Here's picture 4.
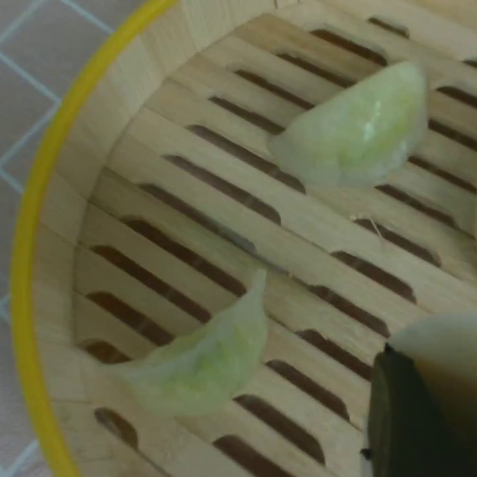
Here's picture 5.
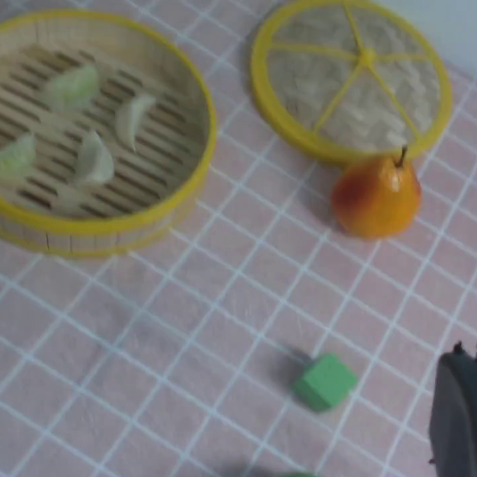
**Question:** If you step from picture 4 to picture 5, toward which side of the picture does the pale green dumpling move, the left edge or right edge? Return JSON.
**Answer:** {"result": "left edge"}

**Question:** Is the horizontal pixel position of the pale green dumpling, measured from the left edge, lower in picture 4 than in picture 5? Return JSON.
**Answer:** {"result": "no"}

